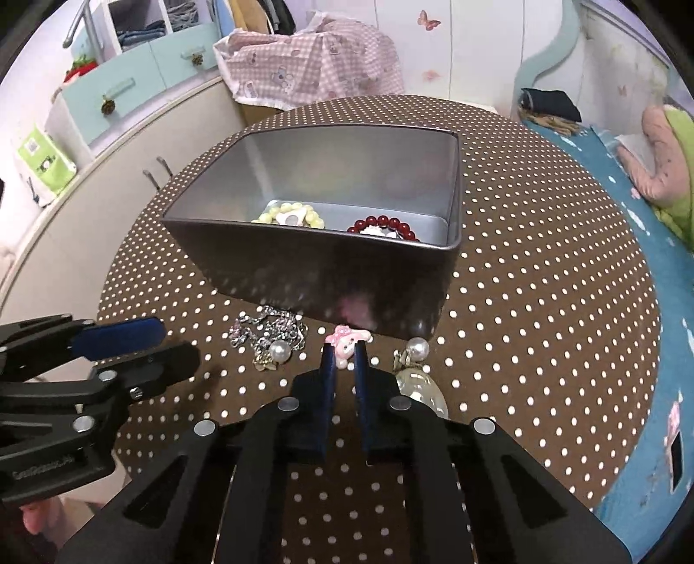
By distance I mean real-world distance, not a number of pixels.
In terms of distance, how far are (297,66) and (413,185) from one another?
2.868 feet

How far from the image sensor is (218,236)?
4.35 inches

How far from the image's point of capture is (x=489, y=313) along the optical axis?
0.133m

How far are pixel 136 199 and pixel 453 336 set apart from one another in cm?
89.3

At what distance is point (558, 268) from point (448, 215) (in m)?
0.088

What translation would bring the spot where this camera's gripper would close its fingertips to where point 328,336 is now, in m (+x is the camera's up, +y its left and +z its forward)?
(0.011, 0.008, 0.009)

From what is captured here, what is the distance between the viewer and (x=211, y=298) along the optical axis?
0.554ft

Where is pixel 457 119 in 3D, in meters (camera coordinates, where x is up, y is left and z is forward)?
(0.227, -0.154, 0.283)

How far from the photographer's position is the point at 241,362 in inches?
5.49

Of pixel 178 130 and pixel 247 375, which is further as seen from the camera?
pixel 178 130

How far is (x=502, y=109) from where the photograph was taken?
3.621ft

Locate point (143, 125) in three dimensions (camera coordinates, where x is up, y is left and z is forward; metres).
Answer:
(0.514, 0.625, 0.550)

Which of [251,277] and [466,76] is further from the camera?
[466,76]

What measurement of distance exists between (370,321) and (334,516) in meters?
0.097

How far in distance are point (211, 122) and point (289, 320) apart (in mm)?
1043

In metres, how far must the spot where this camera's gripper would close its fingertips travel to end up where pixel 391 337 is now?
0.028

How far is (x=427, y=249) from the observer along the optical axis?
78 mm

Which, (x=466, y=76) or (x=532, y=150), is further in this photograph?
(x=466, y=76)

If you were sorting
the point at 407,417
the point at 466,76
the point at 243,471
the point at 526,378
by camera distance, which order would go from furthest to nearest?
the point at 466,76 > the point at 526,378 > the point at 407,417 > the point at 243,471

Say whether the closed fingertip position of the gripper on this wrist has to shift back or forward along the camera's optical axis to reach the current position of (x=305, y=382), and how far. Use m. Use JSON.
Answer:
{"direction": "back", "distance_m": 0.040}

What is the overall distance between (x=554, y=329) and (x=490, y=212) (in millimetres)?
100

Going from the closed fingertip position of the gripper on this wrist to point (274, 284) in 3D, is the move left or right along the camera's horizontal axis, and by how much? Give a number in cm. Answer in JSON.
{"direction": "left", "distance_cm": 3.5}

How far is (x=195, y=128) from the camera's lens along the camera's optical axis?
742 millimetres

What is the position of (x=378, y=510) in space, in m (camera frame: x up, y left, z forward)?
(-0.098, -0.016, 0.087)

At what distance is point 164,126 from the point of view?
619 mm

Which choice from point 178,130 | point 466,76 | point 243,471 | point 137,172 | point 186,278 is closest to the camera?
point 243,471

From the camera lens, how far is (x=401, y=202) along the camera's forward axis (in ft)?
0.580
